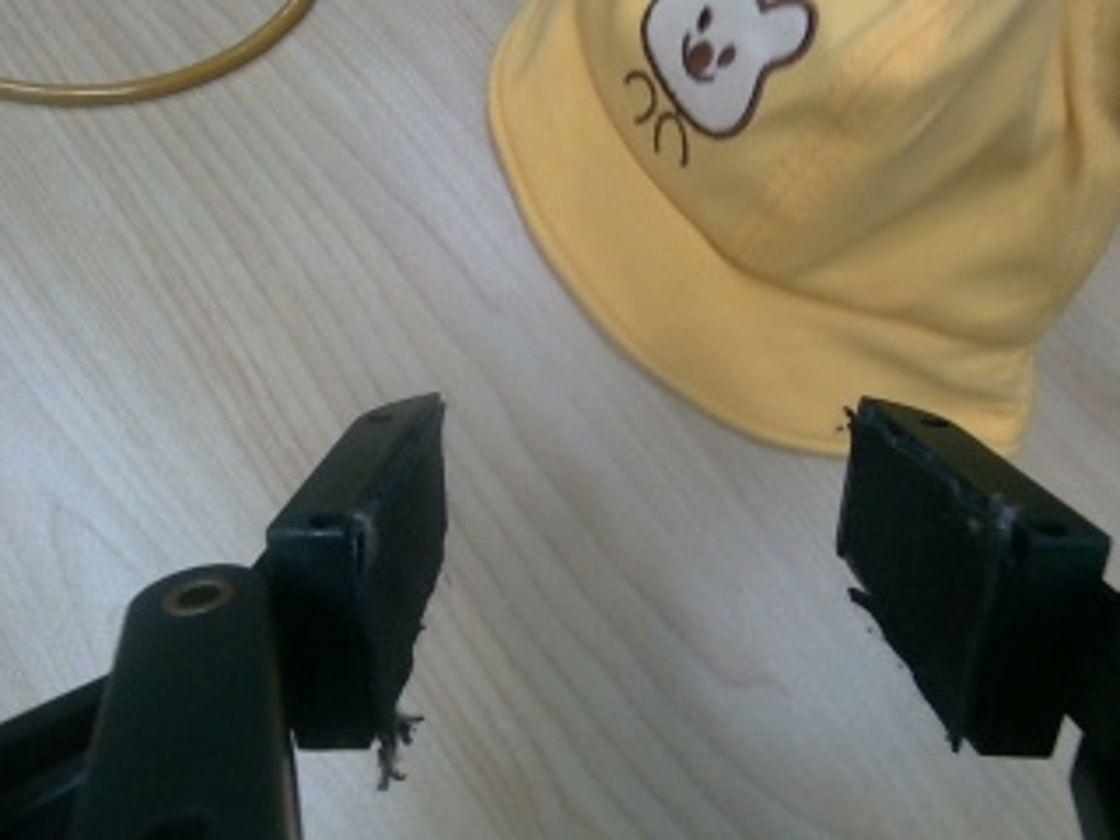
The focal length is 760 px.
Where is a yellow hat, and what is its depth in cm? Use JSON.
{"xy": [820, 176], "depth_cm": 17.8}
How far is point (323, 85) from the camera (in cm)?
24.2
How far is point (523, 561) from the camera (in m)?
0.212
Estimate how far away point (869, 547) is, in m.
0.093
